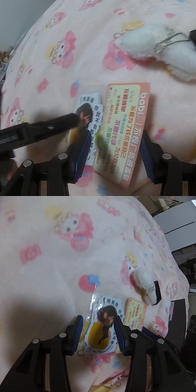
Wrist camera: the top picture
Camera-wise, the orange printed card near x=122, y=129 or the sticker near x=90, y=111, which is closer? the orange printed card
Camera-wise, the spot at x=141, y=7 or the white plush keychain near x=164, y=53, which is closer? the white plush keychain near x=164, y=53
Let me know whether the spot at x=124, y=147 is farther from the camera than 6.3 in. no
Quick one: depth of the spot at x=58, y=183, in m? 0.054 m
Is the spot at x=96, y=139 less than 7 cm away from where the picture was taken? no
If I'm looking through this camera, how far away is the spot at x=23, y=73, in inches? 13.1 in
